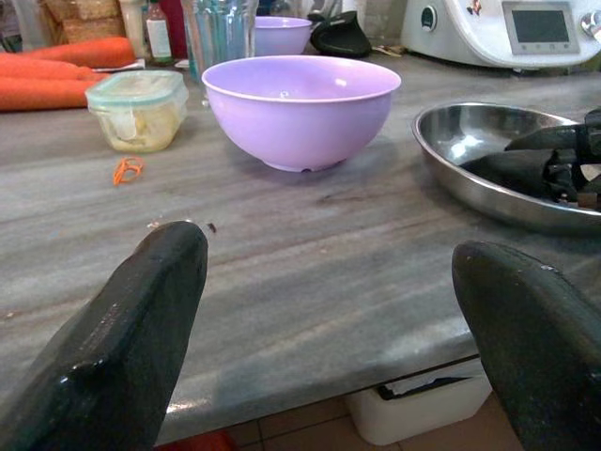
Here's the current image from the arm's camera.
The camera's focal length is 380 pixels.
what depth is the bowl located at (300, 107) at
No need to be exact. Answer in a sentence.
I'd say 21 centimeters.
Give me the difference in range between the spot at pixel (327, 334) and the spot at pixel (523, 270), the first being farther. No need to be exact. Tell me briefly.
by 8 centimeters
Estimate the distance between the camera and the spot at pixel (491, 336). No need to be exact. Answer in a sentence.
I'd estimate 8 centimeters.
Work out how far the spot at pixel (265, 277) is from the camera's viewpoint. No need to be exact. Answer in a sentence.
I'd say 19 centimeters.
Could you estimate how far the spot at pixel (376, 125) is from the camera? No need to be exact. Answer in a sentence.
The spot at pixel (376, 125) sits about 25 centimeters away.
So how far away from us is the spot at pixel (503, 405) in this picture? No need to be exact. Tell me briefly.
8 centimeters from the camera.
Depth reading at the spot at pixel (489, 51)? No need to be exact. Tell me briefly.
Close to 54 centimeters.
